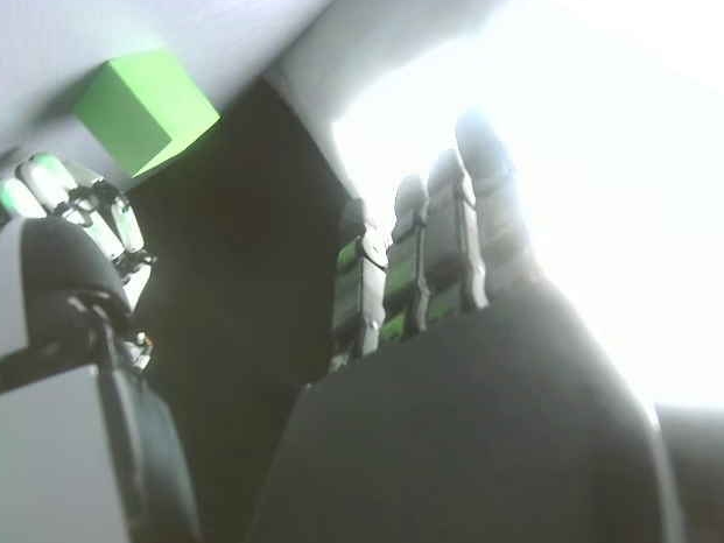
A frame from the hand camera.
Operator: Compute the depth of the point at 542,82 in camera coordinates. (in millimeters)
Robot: 425 millimeters
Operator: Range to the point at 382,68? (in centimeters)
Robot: 50.9 centimeters
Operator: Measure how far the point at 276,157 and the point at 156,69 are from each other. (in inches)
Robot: 18.0 inches
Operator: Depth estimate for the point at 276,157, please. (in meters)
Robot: 0.748 meters
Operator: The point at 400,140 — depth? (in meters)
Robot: 0.569 meters
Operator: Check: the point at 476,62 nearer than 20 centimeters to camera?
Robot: no
